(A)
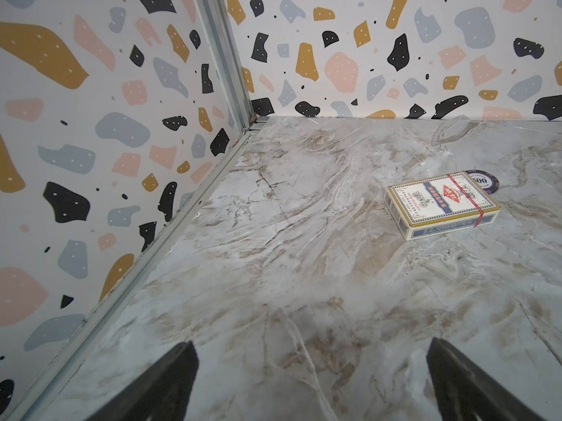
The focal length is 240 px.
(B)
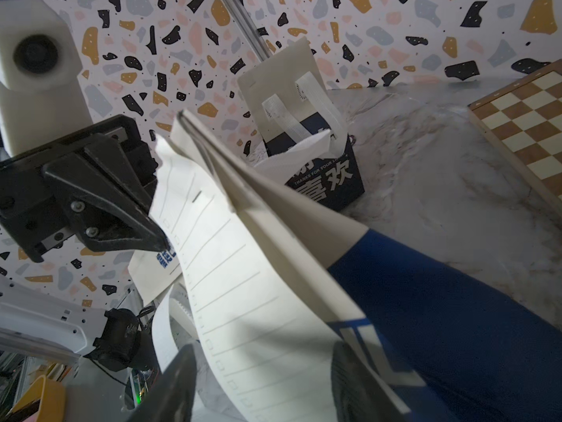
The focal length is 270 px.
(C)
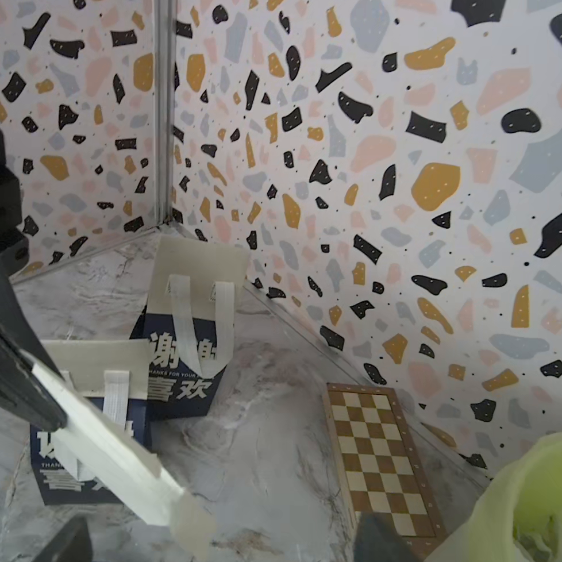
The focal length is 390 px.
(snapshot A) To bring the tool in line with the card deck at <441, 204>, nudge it right.
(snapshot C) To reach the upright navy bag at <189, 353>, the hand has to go left.
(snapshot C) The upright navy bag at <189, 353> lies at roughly 20 in from the camera.
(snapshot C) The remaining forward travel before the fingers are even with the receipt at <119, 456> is 1 in.
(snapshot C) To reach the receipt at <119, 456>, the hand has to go left.
